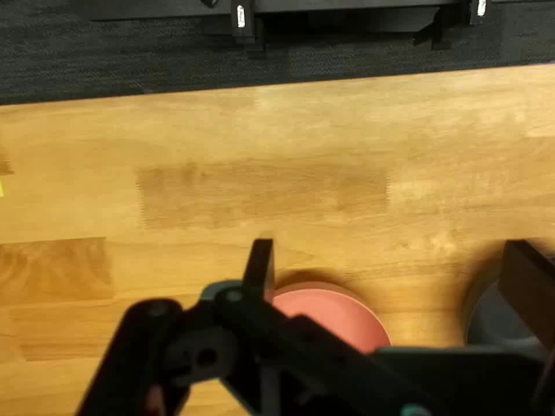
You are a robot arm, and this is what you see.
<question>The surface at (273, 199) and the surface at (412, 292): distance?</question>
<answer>19.3 centimetres.</answer>
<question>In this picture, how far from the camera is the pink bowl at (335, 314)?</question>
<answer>49.1 centimetres.</answer>
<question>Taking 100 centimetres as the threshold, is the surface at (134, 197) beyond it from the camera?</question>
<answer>Nope.</answer>
